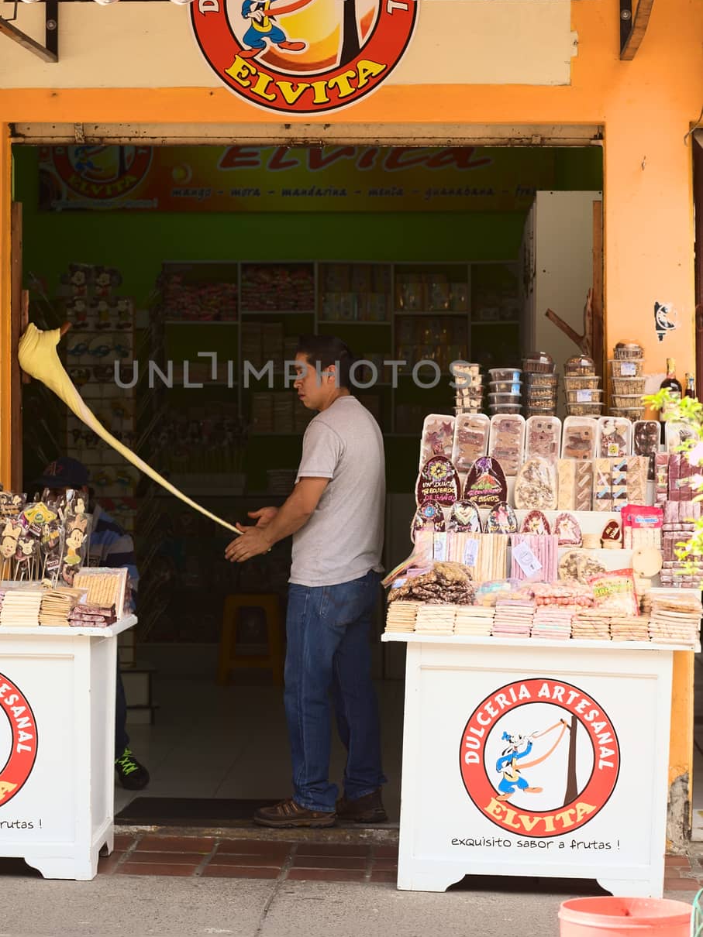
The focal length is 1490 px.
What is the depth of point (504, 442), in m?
5.793
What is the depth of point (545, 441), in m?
5.824
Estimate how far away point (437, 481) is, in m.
5.680
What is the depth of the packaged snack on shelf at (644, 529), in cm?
554.3
